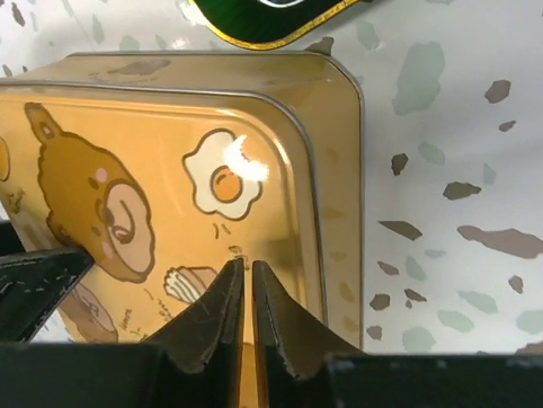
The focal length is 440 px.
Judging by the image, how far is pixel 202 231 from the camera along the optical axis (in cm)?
16.2

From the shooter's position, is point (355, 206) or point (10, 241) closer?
point (355, 206)

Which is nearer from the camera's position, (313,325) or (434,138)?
(313,325)

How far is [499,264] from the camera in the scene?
180mm

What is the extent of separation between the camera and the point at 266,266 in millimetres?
136

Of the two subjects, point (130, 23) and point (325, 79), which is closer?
point (325, 79)

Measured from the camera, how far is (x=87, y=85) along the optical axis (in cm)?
16.7

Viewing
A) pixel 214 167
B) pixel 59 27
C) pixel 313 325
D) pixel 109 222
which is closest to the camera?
pixel 313 325

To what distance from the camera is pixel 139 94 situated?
15.0 centimetres

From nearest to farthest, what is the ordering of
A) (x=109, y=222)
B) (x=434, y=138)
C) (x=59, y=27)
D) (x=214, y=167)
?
(x=214, y=167), (x=434, y=138), (x=109, y=222), (x=59, y=27)

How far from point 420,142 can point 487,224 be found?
41 mm

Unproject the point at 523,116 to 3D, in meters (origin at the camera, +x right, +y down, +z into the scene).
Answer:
(0.083, -0.029, 0.149)

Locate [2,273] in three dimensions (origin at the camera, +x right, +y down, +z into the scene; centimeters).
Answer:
(-12.3, 3.2, 19.5)

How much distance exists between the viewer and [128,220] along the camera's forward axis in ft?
0.596

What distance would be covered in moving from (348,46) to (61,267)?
16.3 cm

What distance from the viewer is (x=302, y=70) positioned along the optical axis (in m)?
0.162

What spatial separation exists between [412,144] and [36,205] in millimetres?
176

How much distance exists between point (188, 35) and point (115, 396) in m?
0.187

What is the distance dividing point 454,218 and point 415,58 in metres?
0.065

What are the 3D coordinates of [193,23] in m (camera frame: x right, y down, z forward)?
(-0.034, -0.079, 0.193)

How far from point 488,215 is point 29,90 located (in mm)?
187

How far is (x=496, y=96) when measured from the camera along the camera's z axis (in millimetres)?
150

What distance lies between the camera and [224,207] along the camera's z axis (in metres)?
0.149
